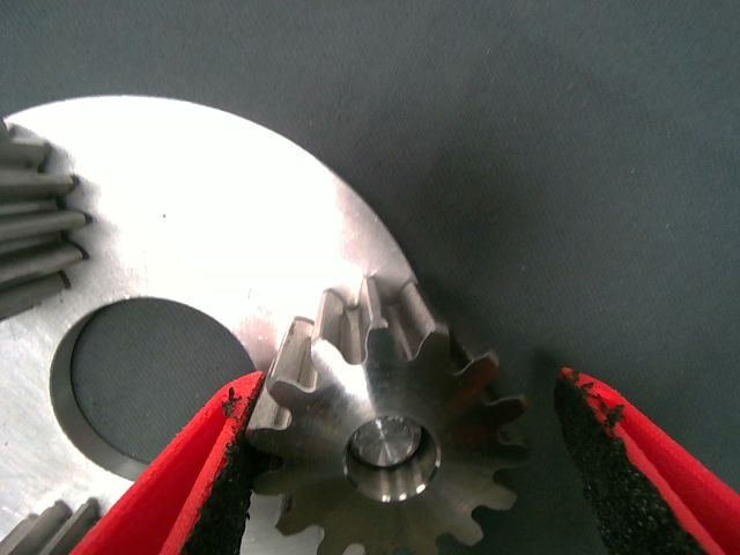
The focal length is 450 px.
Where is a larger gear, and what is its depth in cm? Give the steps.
Position in the image: (382, 419)
Edge pixels: (252, 419), (520, 413)
Span in the image = sqrt((520 - 252)^2 + (419 - 413)^2) = 268 px
Real span ≈ 4.7 cm
Depth = focal length * real span / span in the image = 450 * 4.7 / 268 = 7.9 cm
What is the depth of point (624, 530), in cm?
7.1
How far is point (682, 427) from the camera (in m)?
0.124
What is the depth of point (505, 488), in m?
0.080
